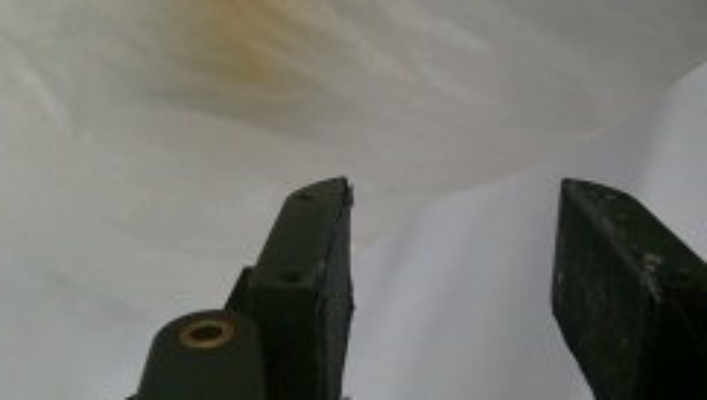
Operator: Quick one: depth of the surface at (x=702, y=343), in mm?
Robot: Looks like 71 mm.
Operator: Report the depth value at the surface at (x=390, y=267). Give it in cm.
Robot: That's 30.1 cm.
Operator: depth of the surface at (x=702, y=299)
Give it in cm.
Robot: Roughly 7.0 cm from the viewpoint.
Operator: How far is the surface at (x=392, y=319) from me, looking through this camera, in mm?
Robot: Its depth is about 289 mm.
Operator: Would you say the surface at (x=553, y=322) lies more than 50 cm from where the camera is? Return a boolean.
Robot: False
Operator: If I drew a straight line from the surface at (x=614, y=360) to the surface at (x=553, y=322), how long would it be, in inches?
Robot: About 9.2 in.
